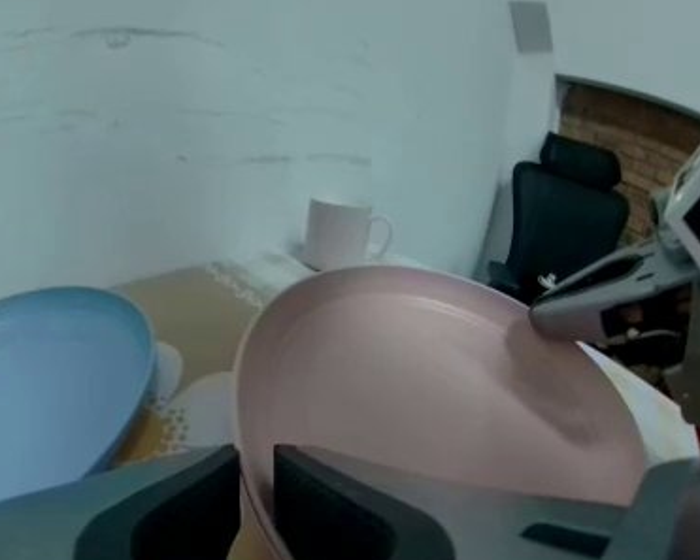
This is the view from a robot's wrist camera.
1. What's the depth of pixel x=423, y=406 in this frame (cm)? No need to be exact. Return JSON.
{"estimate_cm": 18}
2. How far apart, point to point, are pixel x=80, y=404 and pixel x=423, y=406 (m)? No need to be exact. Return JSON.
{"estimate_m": 0.23}
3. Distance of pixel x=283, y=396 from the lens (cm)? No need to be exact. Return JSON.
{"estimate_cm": 14}
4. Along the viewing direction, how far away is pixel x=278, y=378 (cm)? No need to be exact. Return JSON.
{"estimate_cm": 14}
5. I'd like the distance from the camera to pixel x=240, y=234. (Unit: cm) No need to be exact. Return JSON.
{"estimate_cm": 37}
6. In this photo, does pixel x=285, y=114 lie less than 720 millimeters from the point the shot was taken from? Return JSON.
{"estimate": true}
